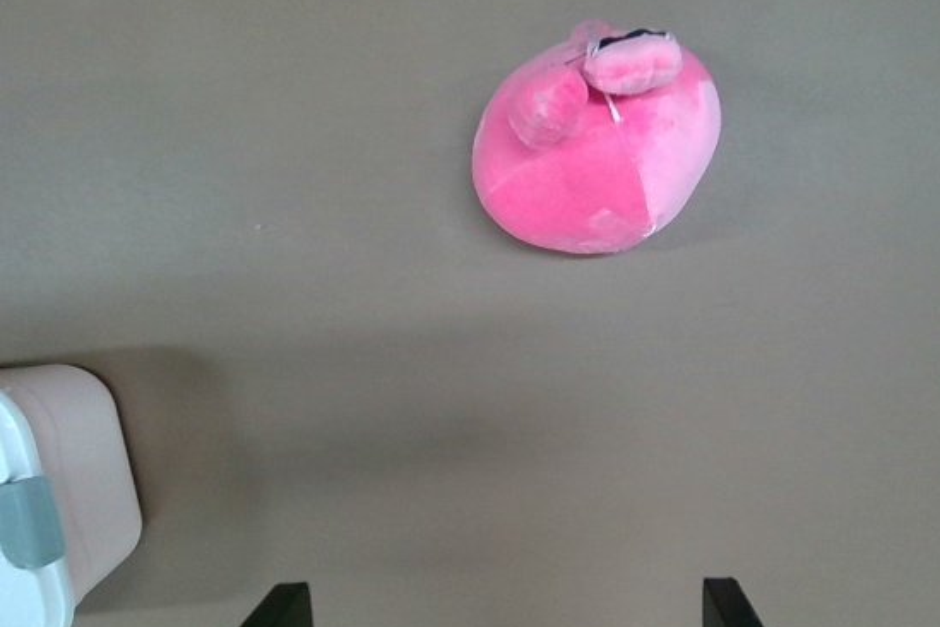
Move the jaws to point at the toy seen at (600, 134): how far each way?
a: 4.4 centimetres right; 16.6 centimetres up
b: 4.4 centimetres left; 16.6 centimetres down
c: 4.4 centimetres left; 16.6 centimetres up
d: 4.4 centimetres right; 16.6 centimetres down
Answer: a: 4.4 centimetres right; 16.6 centimetres up
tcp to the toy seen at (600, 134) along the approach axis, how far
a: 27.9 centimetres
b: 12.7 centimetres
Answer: a: 27.9 centimetres
